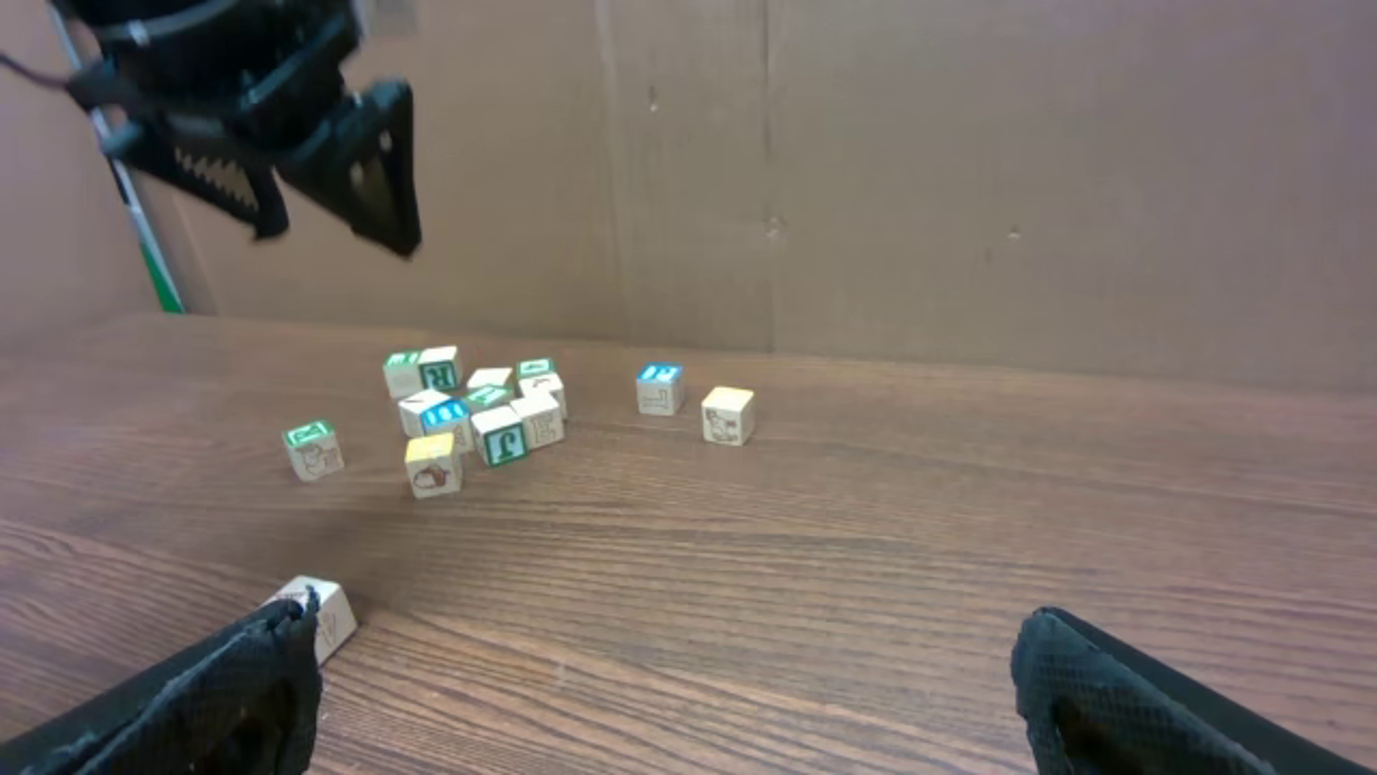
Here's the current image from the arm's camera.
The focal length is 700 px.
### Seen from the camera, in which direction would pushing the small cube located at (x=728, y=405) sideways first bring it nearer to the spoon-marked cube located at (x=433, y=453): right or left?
left

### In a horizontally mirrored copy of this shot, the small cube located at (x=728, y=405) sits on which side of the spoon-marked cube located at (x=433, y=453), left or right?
left

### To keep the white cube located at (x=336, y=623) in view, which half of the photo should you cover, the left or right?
right

